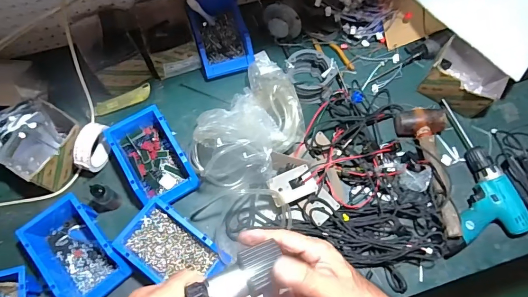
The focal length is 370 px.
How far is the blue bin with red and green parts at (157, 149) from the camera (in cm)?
74.6
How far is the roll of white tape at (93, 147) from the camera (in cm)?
74.7
